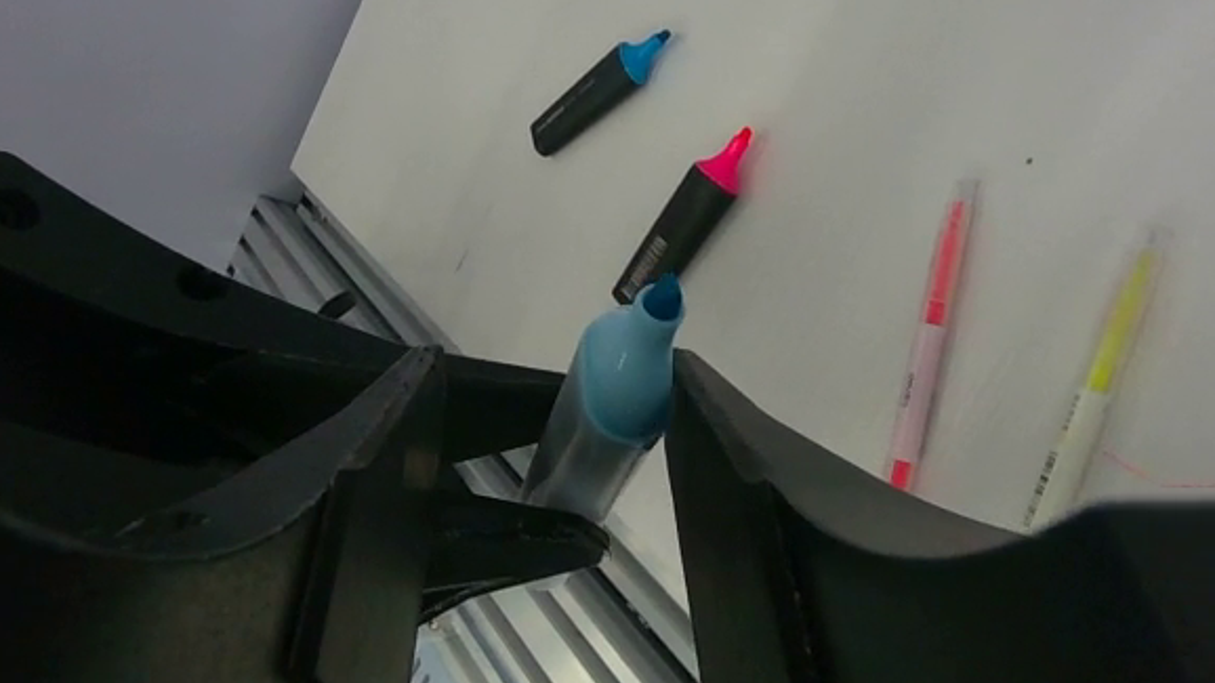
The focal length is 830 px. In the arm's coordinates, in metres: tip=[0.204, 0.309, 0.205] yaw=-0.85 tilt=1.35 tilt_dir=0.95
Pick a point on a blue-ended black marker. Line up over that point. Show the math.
Blue-ended black marker: pixel (621, 74)
Going straight down, the gripper lands at: (966, 466)
Error right in the image ≈ -0.123 m
Error up in the image ≈ 0.207 m
Image right, in the arm's axes = (cos(yaw), sin(yaw)) = (cos(-0.85), sin(-0.85)) = (0.660, -0.751)
Image up, in the arm's axes = (-sin(yaw), cos(yaw)) = (0.751, 0.660)
Move = error right · image right + error up · image up = -0.123 · (0.660, -0.751) + 0.207 · (0.751, 0.660) = (0.074, 0.229) m
Goal = tip + move = (0.204, 0.309) + (0.074, 0.229) = (0.278, 0.538) m
Length of the move = √(0.074² + 0.229²) = 0.241 m
Lined up already (within 0.02 m)? 0.241 ≥ 0.02, so no
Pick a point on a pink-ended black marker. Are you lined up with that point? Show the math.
Pink-ended black marker: pixel (709, 190)
Going straight down, the gripper lands at: (966, 466)
Error right in the image ≈ -0.078 m
Error up in the image ≈ 0.126 m
Image right, in the arm's axes = (cos(yaw), sin(yaw)) = (cos(-0.85), sin(-0.85)) = (0.660, -0.751)
Image up, in the arm's axes = (-sin(yaw), cos(yaw)) = (0.751, 0.660)
Move = error right · image right + error up · image up = -0.078 · (0.660, -0.751) + 0.126 · (0.751, 0.660) = (0.043, 0.142) m
Goal = tip + move = (0.204, 0.309) + (0.043, 0.142) = (0.247, 0.451) m
Length of the move = √(0.043² + 0.142²) = 0.148 m
Lined up (within 0.02 m)? 0.148 ≥ 0.02, so no
